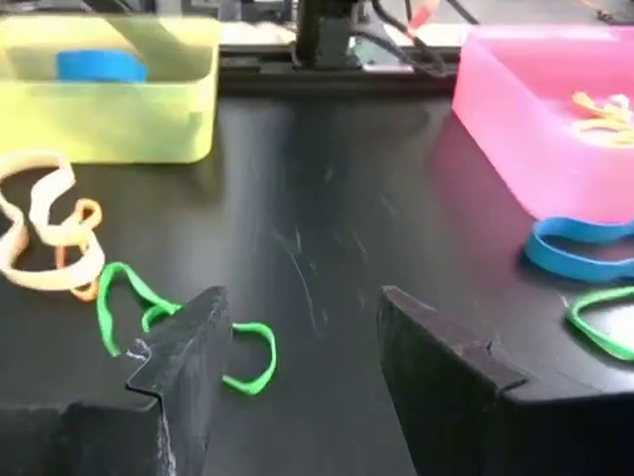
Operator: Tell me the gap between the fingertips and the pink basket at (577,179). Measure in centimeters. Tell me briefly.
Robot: Approximately 23.3 cm.
